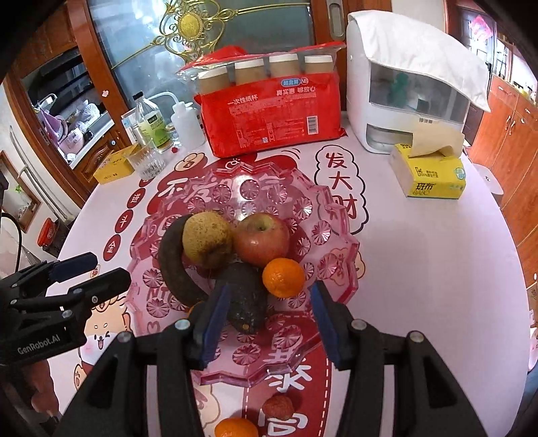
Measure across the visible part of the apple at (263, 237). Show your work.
Real size ≈ 6.7 cm
Endpoints: (234, 252), (287, 226)
Size in the image = √((287 − 234)² + (252 − 226)²) = 59 px
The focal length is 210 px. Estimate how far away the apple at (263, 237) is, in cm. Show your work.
Distance from the camera = focal length × real size / size in the image = 210 × 6.7 / 59 = 23.8 cm
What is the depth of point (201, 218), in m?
0.230
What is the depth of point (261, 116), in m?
0.342
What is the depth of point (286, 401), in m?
0.153
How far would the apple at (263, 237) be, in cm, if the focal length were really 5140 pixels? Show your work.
Distance from the camera = focal length × real size / size in the image = 5140 × 6.7 / 59 = 583.7 cm
